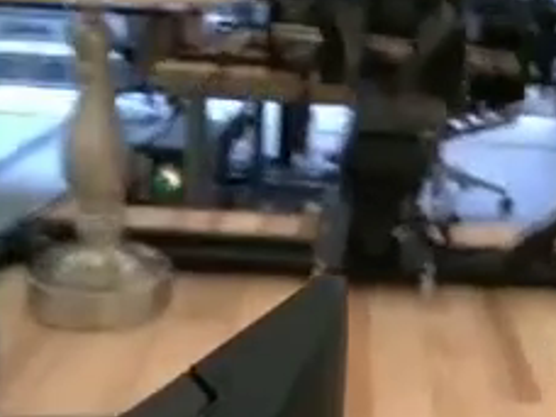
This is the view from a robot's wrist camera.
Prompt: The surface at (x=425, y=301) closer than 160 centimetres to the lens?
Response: Yes.

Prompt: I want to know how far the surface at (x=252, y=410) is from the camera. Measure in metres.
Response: 0.069 metres.

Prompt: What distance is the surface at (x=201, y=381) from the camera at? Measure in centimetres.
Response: 7.5 centimetres.

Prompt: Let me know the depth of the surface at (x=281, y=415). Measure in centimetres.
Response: 6.9 centimetres.

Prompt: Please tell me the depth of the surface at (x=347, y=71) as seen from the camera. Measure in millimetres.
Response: 514 millimetres.

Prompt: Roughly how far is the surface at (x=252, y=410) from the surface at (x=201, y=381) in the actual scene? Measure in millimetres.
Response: 8 millimetres.

